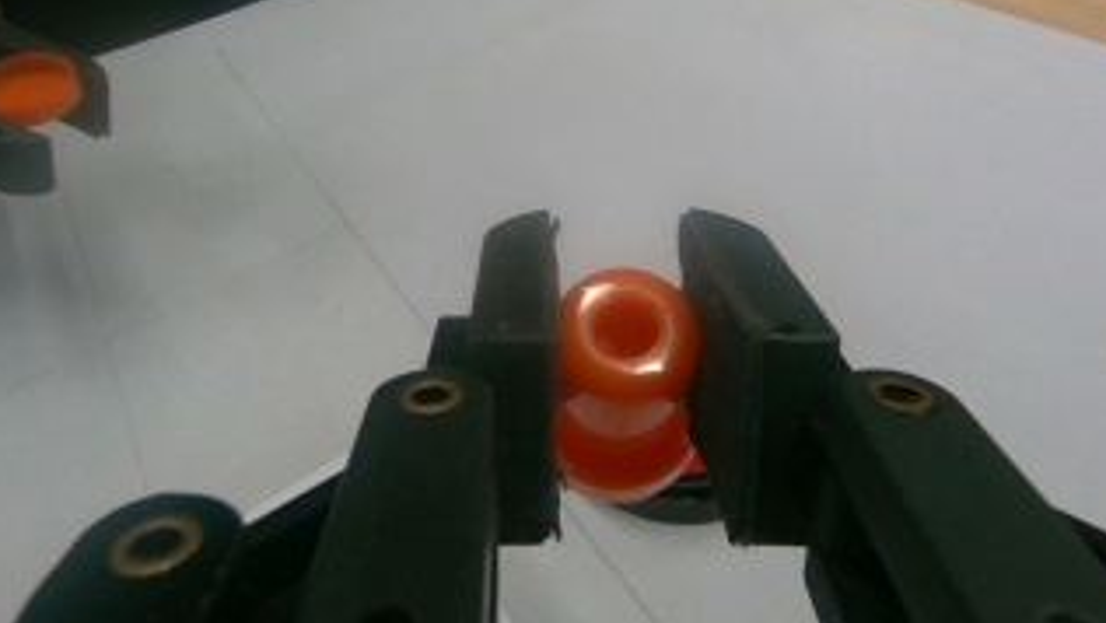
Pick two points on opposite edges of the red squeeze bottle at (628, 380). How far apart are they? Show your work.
Real span ≈ 2.9 cm
Edge pixels: (628, 271), (628, 502)
Apparent span = 502 - 271 = 231 px
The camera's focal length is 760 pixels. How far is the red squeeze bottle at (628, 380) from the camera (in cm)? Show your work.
Distance from the camera = focal length × real span / apparent span = 760 × 2.9 / 231 = 9.5 cm
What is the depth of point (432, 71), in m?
0.373
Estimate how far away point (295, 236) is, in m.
0.292
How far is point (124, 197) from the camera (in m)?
0.327
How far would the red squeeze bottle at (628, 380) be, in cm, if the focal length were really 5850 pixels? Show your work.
Distance from the camera = focal length × real span / apparent span = 5850 × 2.9 / 231 = 73.4 cm
